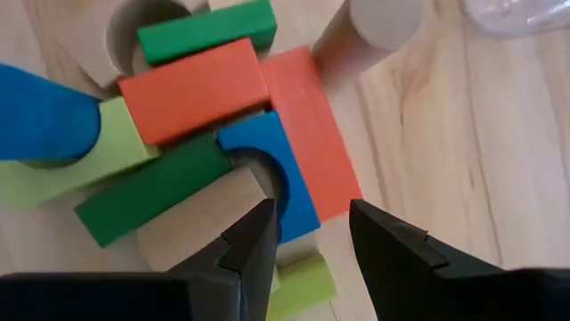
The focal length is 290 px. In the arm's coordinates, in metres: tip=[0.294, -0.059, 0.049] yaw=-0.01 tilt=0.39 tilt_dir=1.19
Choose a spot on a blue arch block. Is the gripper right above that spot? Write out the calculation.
Blue arch block: pixel (298, 194)
Where the gripper would land: (301, 201)
Error right in the image ≈ -0.001 m
Error up in the image ≈ 0.003 m
Image right, in the arm's axes = (cos(yaw), sin(yaw)) = (cos(-0.01), sin(-0.01)) = (1.000, -0.010)
Image up, in the arm's axes = (-sin(yaw), cos(yaw)) = (0.010, 1.000)
Move = error right × image right + error up × image up = -0.001 × (1.000, -0.010) + 0.003 × (0.010, 1.000) = (-0.001, 0.003) m
Goal = tip + move = (0.294, -0.059) + (-0.001, 0.003) = (0.293, -0.056) m
Distance to move = √((-0.001)² + 0.003²) = 0.003 m
Lined up (within 0.02 m)? 0.003 < 0.02, so yes
